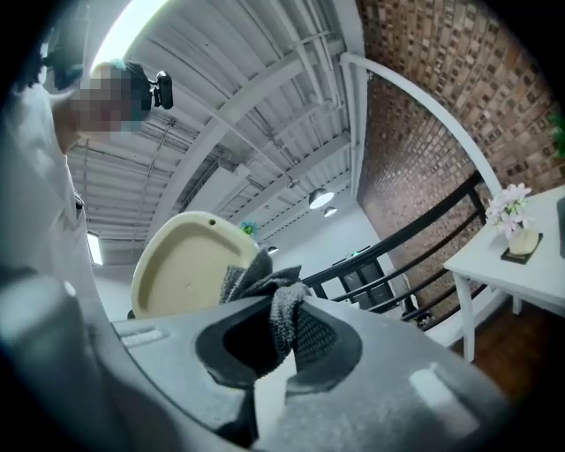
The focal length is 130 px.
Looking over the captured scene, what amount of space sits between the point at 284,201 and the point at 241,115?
3.156 meters

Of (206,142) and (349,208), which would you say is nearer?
(206,142)

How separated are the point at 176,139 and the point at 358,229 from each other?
6225mm

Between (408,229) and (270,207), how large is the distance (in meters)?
3.795

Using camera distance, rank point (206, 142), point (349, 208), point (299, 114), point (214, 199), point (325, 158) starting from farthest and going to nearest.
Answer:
point (349, 208) > point (325, 158) > point (214, 199) > point (299, 114) > point (206, 142)

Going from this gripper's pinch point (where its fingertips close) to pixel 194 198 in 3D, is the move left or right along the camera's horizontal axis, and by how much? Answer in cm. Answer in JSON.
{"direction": "left", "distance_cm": 145.4}

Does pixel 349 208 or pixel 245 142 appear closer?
pixel 245 142

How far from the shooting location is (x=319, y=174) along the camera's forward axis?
3662mm

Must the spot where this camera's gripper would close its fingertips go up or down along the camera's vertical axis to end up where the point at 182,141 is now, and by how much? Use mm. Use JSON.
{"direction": "up", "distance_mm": 1167}

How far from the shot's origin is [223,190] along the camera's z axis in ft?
6.765

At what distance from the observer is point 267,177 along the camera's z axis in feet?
9.392

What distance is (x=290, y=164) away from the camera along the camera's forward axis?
9.089 feet

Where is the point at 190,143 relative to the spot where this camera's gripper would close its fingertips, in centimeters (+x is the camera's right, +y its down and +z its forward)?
(-125.7, -117.3, 128.1)

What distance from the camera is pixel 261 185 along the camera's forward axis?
9.892ft

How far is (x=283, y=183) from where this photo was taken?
2.940 metres

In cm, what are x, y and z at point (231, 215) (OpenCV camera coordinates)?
(-148.1, -31.3, 356.7)

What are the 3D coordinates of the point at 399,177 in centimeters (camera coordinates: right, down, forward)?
(178.0, -77.8, 161.7)

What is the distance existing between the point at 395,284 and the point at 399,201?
4496 millimetres

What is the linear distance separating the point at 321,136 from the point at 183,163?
2.476 meters

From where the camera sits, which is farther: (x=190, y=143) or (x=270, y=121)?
(x=270, y=121)

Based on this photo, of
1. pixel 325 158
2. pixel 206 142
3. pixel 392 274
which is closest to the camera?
pixel 392 274

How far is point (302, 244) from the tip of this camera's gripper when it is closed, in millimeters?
6125

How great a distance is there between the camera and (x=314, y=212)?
5998 mm

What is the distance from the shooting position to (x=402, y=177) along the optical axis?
5.111 feet

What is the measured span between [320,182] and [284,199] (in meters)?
1.294

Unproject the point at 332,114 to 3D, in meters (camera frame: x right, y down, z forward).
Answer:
(0.842, -1.997, 1.866)

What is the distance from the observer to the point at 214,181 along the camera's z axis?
5.938ft
